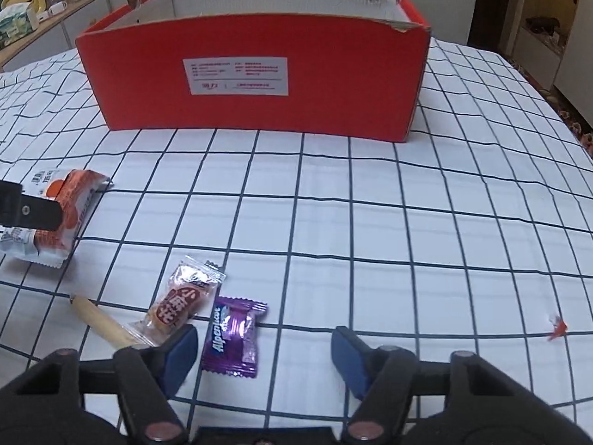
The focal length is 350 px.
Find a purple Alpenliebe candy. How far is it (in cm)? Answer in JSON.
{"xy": [230, 346], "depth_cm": 16.9}
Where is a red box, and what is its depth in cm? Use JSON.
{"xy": [274, 50], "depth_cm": 21.0}
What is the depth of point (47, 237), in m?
0.196
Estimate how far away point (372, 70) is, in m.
0.209
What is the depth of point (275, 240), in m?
0.212
